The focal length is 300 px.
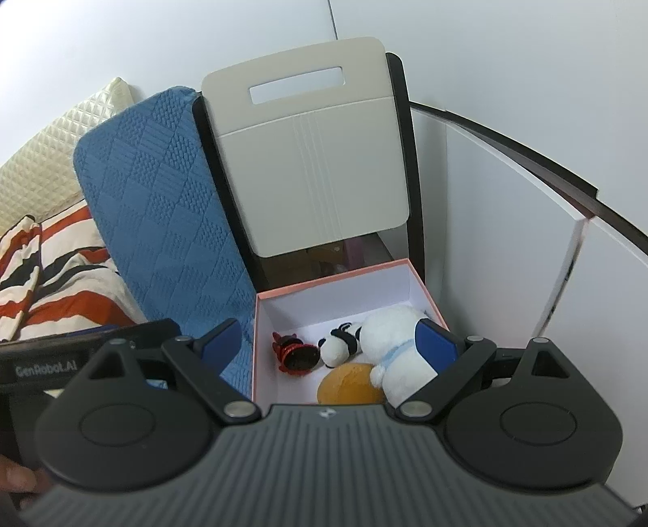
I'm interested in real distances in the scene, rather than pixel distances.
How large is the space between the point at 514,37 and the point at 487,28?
50 mm

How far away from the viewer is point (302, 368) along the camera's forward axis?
0.535m

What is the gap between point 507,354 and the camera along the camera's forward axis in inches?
3.11

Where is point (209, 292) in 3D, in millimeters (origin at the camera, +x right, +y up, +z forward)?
(-275, -101, 654)

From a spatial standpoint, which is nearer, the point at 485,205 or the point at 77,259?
the point at 485,205

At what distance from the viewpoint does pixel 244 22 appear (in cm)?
93.9

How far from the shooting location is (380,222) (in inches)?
22.25

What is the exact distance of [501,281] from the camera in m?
0.395

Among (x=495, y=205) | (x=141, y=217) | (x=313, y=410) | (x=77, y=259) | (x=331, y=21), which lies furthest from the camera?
(x=331, y=21)

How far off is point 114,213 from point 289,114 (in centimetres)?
45.2

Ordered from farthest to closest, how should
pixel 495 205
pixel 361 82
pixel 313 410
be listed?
1. pixel 361 82
2. pixel 495 205
3. pixel 313 410

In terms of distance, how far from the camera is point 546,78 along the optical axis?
0.204 metres

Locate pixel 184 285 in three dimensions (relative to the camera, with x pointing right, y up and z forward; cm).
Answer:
(-34.1, -8.5, 64.6)

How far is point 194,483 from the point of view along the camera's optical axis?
34mm

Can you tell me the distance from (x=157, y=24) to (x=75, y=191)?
800 mm

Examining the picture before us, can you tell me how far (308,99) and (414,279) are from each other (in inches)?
15.11

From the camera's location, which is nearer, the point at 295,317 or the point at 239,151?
the point at 239,151

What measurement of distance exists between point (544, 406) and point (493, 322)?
0.464 meters

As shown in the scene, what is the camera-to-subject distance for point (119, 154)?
1.587 ft

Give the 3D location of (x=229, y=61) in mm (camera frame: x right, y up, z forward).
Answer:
(-416, 793, 1030)

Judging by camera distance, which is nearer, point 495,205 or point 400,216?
point 495,205

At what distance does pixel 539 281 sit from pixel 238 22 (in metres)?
1.330

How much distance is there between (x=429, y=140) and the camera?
0.526 meters
